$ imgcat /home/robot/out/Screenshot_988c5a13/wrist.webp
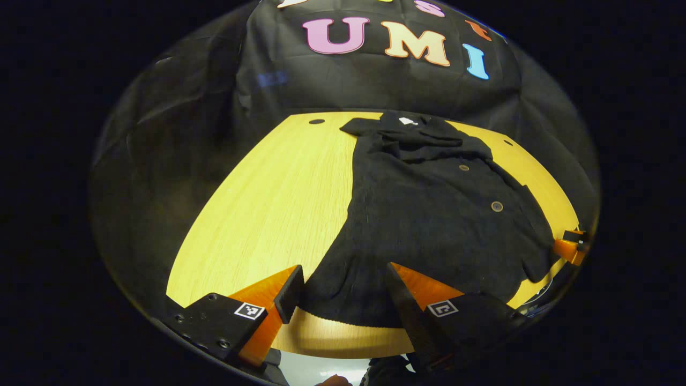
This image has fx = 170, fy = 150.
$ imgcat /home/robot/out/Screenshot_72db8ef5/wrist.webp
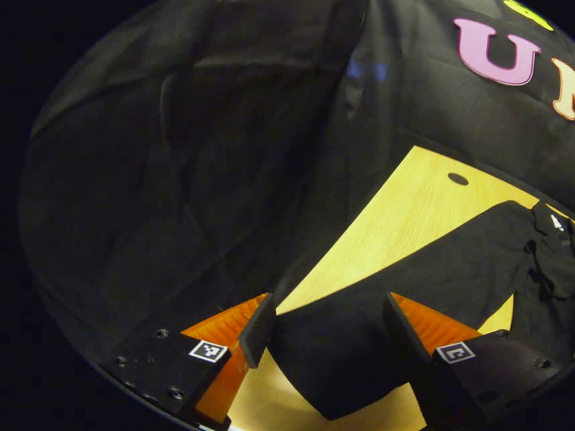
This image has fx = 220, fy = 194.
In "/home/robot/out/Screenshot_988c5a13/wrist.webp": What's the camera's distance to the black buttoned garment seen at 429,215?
Roughly 7.5 inches.
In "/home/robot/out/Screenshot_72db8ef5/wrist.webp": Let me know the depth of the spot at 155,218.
Looks like 10.9 inches.
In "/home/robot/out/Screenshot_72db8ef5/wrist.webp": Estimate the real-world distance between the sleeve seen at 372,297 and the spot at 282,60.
approx 18.5 inches
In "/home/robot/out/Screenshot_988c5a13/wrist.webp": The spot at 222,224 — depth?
I'd estimate 7.9 inches.
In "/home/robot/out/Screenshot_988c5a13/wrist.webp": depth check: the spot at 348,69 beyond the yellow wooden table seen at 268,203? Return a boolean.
True
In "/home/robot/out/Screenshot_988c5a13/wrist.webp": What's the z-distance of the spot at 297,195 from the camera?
Around 9.6 inches.
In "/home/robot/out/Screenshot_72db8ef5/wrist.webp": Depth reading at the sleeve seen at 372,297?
Maybe 7.0 inches.
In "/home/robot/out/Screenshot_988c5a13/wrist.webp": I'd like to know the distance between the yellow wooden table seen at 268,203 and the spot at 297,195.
Straight line: 1.8 inches.
